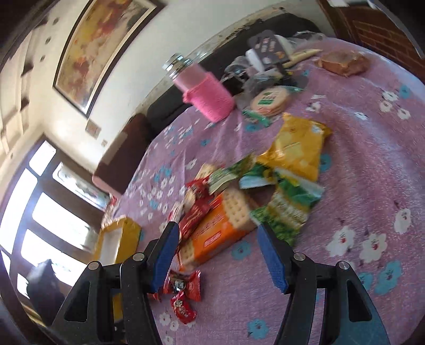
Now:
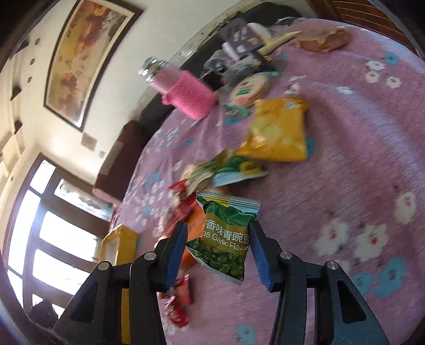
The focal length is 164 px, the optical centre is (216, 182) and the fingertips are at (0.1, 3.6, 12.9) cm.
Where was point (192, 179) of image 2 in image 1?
[215, 179]
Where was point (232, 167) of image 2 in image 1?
[257, 172]
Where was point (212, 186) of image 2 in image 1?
[236, 187]
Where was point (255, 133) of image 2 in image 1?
[278, 146]
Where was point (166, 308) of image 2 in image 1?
[173, 303]
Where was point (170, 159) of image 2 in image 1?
[184, 156]
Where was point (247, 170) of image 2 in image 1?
[269, 177]
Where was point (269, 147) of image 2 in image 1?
[288, 163]
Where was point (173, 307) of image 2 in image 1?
[181, 302]
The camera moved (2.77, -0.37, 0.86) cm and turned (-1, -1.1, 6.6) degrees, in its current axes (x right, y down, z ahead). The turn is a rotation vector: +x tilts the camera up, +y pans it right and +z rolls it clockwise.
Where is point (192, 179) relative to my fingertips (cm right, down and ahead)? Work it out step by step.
Match in image 1: (215, 179)
Lens distortion: small
Without the rotation = (215, 179) rotated by (1, 1.1, -6.6) degrees = (218, 176)
Parallax in x = 218 − 192 = 26 px
Pixels from centre = 218 − 216 = 2 px
Depth = (focal length × move right − pixels from centre × move ahead) / parallax = (164 × 2.77 − 2 × 0.86) / 26 = (454.28 − 1.72) / 26 = 452.56 / 26 = 17.4 cm
Right of the camera = (x − centre x) × depth / focal length = (192 − 216) × 17.4 / 164 = -2.5 cm
Down from the camera = (y − centre y) × depth / focal length = (179 − 182) × 17.4 / 164 = -0.3 cm
Offset = (right, down, depth) − fingertips = (-2.5, -0.3, 17.4) − (0.1, 3.6, 12.9) = (-2.6, -3.9, 4.5) cm
Would the fingertips close on that exact spot? no
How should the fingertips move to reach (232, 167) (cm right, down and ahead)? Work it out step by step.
Match in image 1: (257, 172)
Lens distortion: small
Without the rotation = (257, 172) rotated by (1, 1.1, -6.6) degrees = (259, 164)
Parallax in x = 259 − 232 = 27 px
Pixels from centre = 259 − 216 = 43 px
Depth = (focal length × move right − pixels from centre × move ahead) / parallax = (164 × 2.77 − 43 × 0.86) / 27 = (454.28 − 36.98) / 27 = 417.3 / 27 = 15.5 cm
Right of the camera = (x − centre x) × depth / focal length = (232 − 216) × 15.5 / 164 = 1.5 cm
Down from the camera = (y − centre y) × depth / focal length = (167 − 182) × 15.5 / 164 = -1.4 cm
Offset = (right, down, depth) − fingertips = (1.5, -1.4, 15.5) − (0.1, 3.6, 12.9) = (1.4, -5.0, 2.6) cm
Would the fingertips close on that exact spot? no
